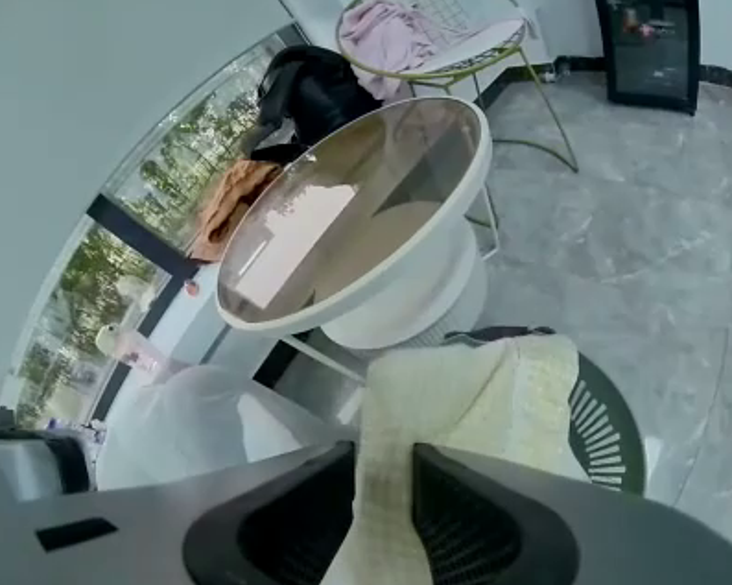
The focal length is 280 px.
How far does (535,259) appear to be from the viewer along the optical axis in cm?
68.8

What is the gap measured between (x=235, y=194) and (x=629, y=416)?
0.950m

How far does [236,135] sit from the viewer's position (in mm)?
1030

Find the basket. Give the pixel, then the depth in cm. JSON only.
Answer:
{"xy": [607, 438], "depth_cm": 27.0}

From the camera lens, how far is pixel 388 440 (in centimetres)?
9.5

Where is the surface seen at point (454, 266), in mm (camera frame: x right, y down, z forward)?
(184, -55, 564)

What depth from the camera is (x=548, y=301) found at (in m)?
0.608

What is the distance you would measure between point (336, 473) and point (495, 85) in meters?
1.916

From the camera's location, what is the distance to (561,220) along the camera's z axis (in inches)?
27.66

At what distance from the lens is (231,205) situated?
0.751 m

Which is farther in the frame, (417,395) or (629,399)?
(629,399)

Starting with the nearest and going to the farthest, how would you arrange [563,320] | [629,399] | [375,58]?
[629,399], [563,320], [375,58]

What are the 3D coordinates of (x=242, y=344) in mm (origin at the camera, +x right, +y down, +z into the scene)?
(-390, 159, 830)

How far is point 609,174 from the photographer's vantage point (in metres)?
0.687

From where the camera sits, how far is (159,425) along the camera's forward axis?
536 millimetres

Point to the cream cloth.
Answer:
(474, 390)

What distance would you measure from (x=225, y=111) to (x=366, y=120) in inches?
28.04

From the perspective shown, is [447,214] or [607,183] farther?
[607,183]

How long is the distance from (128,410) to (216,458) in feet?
1.016
